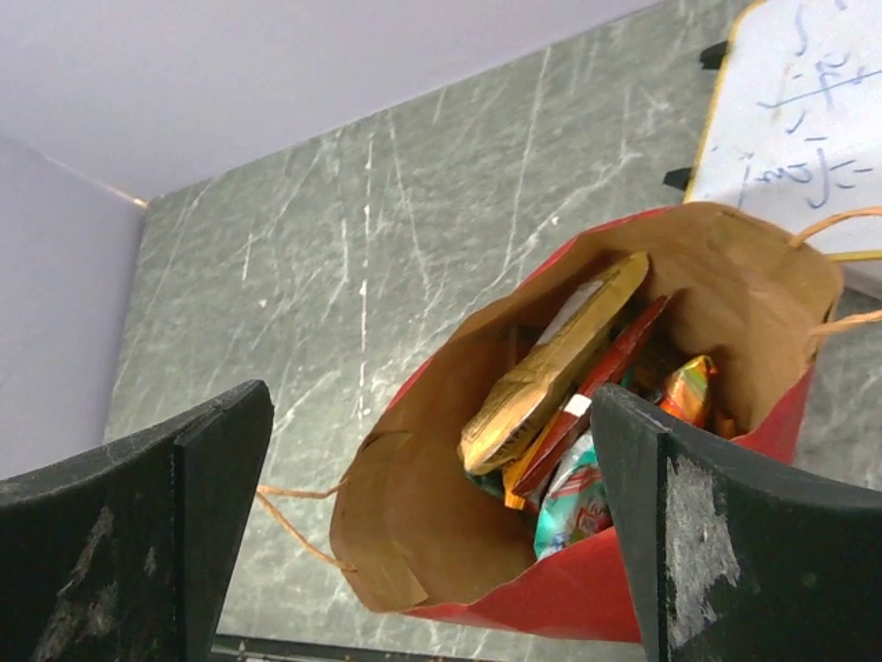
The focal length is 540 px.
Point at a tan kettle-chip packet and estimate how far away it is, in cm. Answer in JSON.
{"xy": [528, 393], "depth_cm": 38.7}
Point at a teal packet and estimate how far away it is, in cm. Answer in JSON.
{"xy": [573, 510], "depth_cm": 38.6}
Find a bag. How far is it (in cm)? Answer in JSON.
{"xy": [427, 545], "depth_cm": 42.8}
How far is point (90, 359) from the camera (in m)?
0.903
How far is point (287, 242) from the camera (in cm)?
80.6
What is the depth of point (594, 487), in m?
0.390
